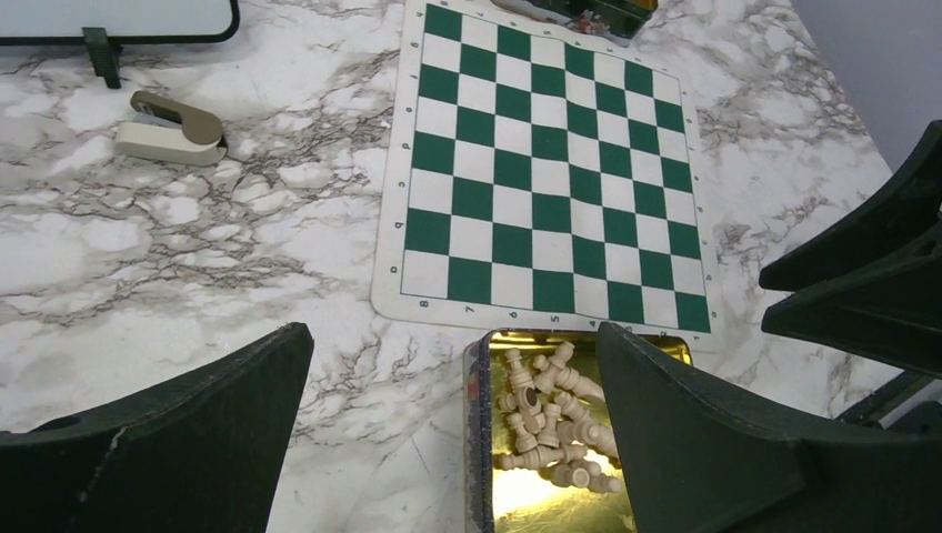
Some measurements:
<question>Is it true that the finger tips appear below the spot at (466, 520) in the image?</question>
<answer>no</answer>
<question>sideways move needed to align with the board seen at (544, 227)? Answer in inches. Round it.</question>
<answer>3 right</answer>
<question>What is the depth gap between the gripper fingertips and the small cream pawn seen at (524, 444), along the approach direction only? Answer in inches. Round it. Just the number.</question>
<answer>2</answer>
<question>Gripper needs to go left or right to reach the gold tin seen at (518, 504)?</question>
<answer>right</answer>
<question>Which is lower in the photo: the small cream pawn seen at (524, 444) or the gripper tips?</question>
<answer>the small cream pawn seen at (524, 444)</answer>
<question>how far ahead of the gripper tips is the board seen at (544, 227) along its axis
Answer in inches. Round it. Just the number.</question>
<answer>9</answer>
